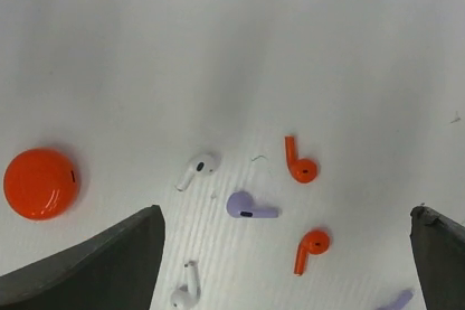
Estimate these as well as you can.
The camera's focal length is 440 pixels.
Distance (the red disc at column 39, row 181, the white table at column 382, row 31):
241 millimetres
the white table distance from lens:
269 millimetres
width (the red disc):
49 millimetres
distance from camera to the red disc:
284 millimetres
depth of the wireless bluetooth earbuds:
276 millimetres
